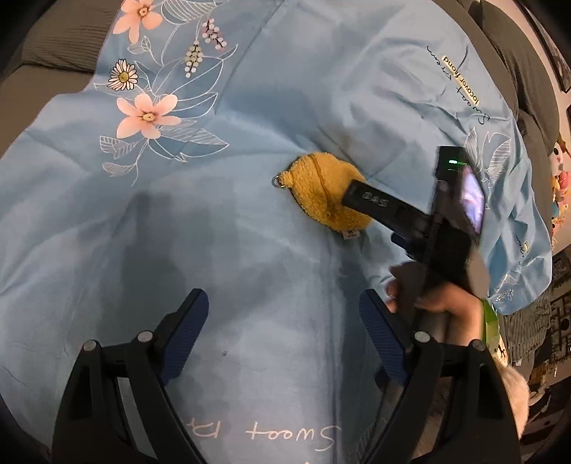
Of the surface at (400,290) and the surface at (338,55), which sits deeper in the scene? The surface at (338,55), by depth.
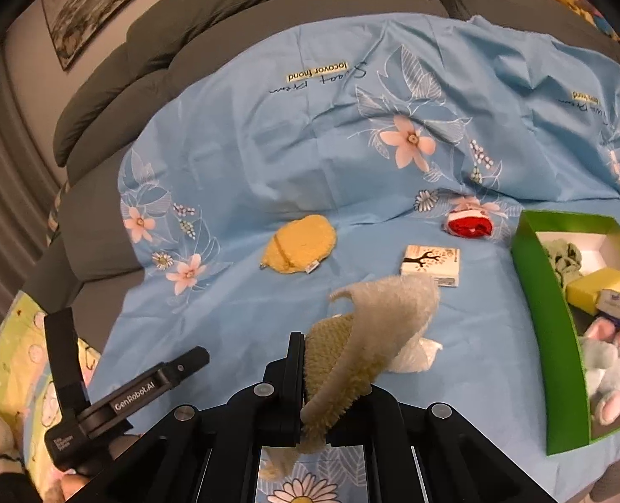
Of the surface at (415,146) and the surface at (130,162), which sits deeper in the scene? The surface at (130,162), by depth.
